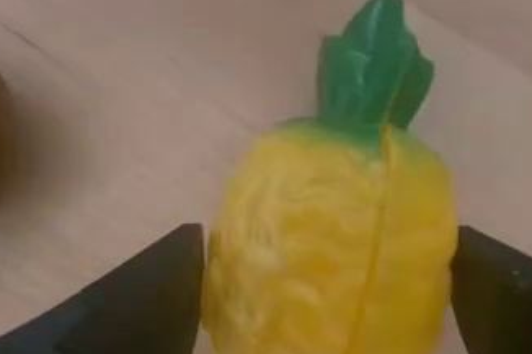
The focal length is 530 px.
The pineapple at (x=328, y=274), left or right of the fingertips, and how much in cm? 0.3 centimetres left
